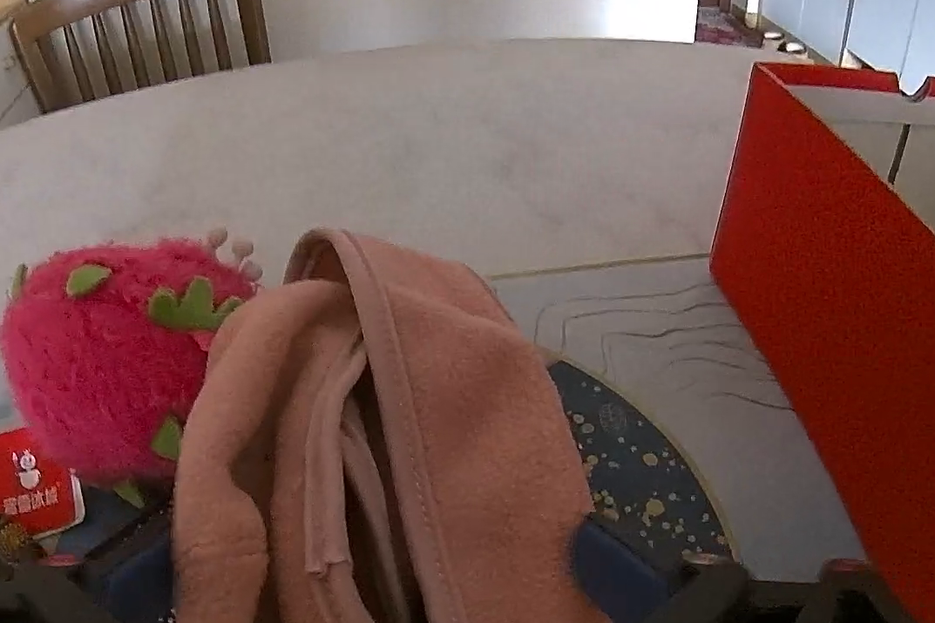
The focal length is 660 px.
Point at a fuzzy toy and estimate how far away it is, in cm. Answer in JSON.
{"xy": [107, 333], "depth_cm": 19.3}
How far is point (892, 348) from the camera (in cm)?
17.5
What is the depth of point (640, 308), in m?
0.30
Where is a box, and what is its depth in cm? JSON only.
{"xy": [901, 254], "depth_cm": 16.2}
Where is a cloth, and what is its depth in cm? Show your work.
Pixel: (382, 490)
Opposite edges: (177, 476), (581, 468)
Size in pixels = √((581 − 177)² + (476 − 468)²) = 404 px
Real size ≈ 11.0 cm
Distance from the camera = focal length × real size ÷ size in pixels = 660 × 11.0 ÷ 404 = 18.0 cm
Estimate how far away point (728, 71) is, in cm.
48.0
